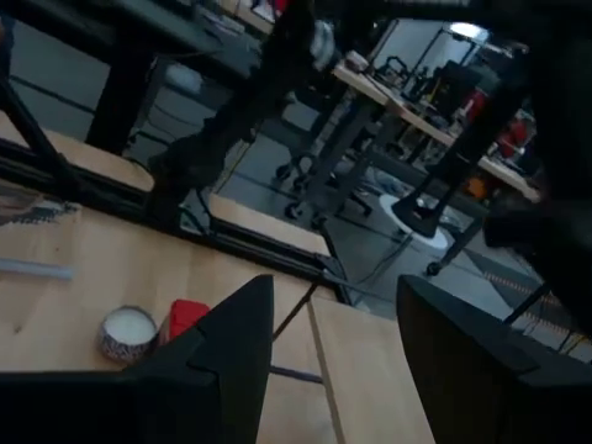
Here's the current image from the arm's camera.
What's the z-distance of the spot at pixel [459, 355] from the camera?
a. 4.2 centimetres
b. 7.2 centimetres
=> b
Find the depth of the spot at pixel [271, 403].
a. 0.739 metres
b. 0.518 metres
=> b
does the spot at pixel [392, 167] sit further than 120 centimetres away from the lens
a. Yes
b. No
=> a
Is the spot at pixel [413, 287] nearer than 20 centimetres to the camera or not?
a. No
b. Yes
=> b
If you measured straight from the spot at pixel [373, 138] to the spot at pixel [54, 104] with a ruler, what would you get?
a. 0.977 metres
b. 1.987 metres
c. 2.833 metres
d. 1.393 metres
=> b
